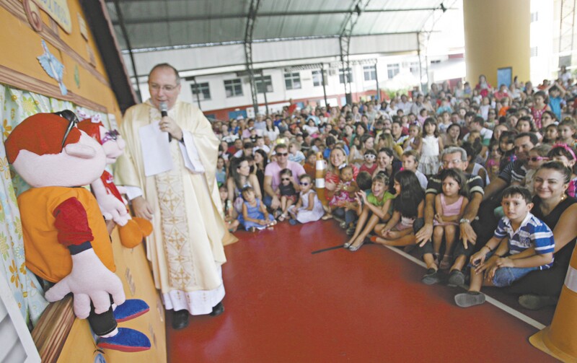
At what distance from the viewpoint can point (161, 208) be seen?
2.42 meters

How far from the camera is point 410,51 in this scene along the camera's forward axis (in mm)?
17844

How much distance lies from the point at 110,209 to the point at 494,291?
9.11 feet

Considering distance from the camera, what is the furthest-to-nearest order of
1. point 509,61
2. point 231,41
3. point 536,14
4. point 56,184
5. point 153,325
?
point 536,14
point 231,41
point 509,61
point 153,325
point 56,184

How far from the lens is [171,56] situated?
547 inches

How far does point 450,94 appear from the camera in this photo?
1060 cm

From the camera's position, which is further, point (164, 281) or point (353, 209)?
point (353, 209)

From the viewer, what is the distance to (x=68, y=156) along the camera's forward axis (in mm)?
992

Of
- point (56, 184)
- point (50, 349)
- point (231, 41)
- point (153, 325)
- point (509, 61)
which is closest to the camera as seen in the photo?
point (50, 349)

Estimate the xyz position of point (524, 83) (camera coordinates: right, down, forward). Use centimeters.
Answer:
(825, -343, 1155)

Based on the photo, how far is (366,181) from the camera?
13.8 feet

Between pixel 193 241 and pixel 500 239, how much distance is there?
239cm

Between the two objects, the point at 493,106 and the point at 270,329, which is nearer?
the point at 270,329

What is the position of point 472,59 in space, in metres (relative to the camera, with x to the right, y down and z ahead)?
(7.05, -4.66, 12.66)

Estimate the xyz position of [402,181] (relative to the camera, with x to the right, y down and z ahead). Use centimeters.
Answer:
(121, 0, 349)

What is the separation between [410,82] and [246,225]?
74.8 feet

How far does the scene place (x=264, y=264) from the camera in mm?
3600

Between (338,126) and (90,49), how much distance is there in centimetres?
670

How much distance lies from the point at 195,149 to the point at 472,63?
535 inches

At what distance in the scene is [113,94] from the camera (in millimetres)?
3260

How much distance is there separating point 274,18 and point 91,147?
48.1ft

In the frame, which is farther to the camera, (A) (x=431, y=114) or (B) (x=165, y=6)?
(B) (x=165, y=6)

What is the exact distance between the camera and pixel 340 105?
23.1 meters
